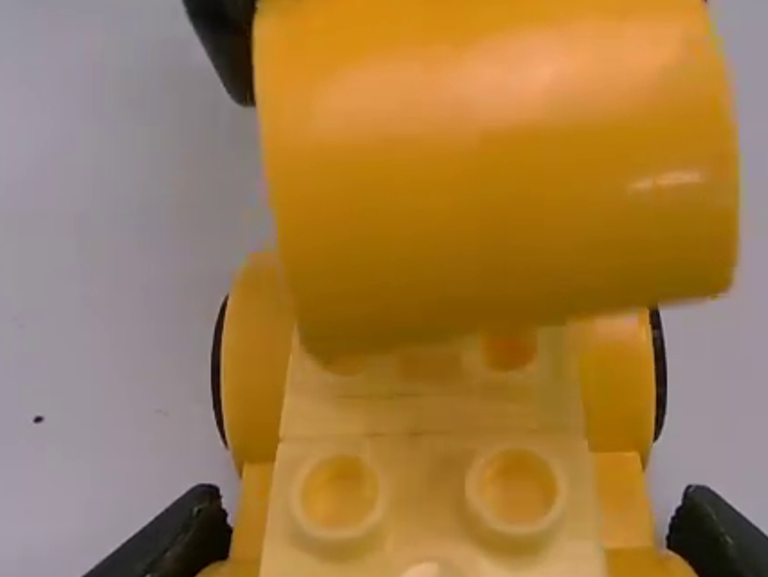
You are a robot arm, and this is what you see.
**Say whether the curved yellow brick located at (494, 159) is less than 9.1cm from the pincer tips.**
yes

